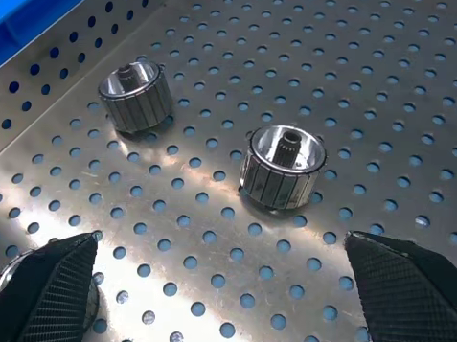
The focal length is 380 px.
The estimated width of the metal roller at pixel (x=284, y=163) is 33 millimetres.
The distance between the lens and the bright blue compartmented plastic tray at pixel (x=7, y=8) is 192 millimetres.
